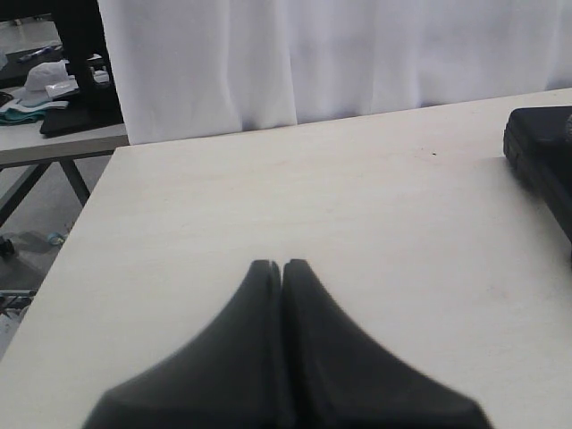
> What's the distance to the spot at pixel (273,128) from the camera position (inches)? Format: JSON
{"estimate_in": 27.0}
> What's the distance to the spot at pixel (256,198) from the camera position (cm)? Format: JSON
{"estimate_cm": 51.5}
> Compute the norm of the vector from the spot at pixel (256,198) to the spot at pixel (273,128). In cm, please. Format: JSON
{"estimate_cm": 20.4}
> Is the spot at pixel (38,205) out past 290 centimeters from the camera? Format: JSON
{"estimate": false}
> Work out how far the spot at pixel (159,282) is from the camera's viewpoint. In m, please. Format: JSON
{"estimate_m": 0.409}
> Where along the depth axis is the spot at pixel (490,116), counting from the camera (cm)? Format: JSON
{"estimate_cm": 63.8}
